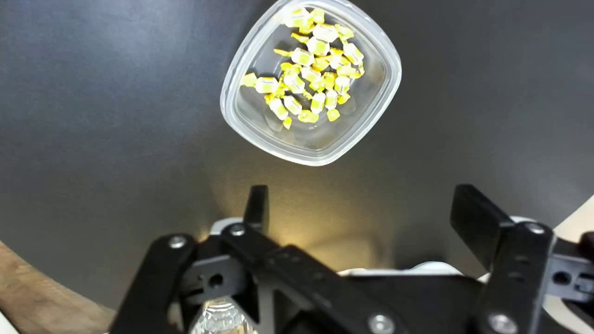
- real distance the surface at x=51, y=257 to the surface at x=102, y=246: 0.071 m
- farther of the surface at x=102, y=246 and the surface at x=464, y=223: the surface at x=102, y=246
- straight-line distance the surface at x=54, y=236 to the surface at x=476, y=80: 0.615 m
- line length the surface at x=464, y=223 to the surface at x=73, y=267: 0.564 m
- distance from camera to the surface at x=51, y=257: 0.493 m
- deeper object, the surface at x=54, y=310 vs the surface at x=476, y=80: the surface at x=54, y=310
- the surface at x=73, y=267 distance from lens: 0.513 m
